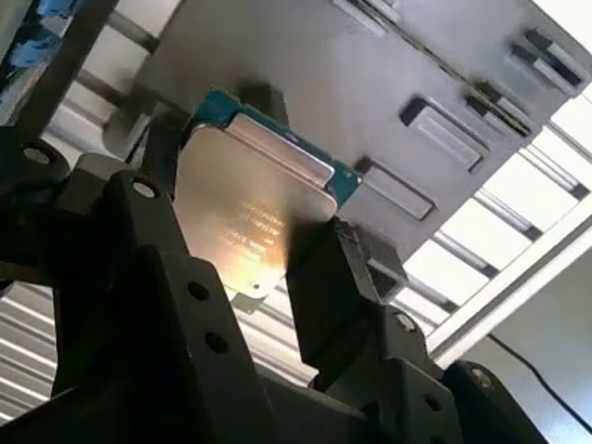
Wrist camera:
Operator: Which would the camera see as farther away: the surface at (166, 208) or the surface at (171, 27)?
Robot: the surface at (171, 27)
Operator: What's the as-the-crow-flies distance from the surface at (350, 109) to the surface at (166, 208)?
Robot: around 26.5 cm
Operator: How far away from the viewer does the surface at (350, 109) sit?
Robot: around 35.6 cm
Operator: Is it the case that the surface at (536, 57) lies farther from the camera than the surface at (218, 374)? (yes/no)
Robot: yes
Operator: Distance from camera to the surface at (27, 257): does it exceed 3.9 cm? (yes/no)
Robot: yes
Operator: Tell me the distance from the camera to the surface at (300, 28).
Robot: around 32.9 cm
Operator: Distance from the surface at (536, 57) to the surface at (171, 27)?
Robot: around 19.9 cm
